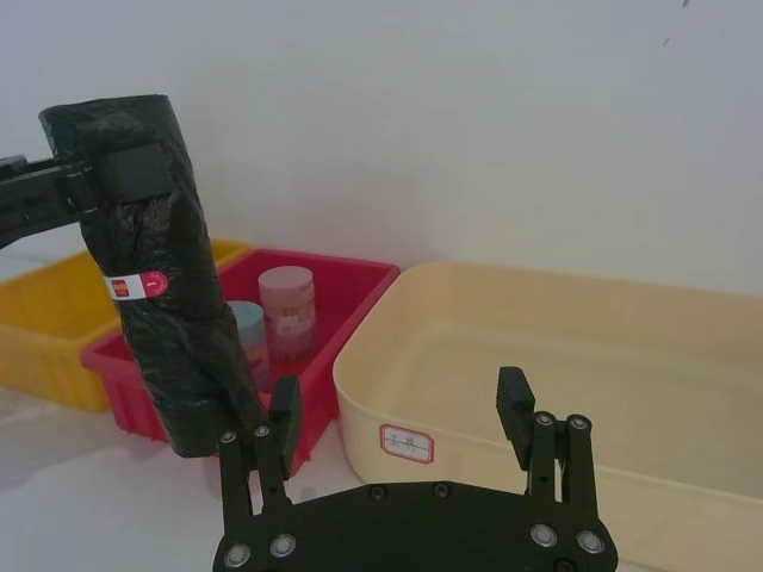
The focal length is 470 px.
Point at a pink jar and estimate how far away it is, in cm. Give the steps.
Position in the image: (287, 292)
Edge pixels: (284, 267), (293, 360)
Size in pixels = √((293 − 284)² + (360 − 267)²) = 93 px
True size ≈ 8.6 cm
Depth = focal length × true size ÷ size in pixels = 470 × 8.6 ÷ 93 = 43.5 cm
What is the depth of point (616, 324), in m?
0.440
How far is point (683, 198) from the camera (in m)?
0.397
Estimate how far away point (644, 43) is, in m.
0.363
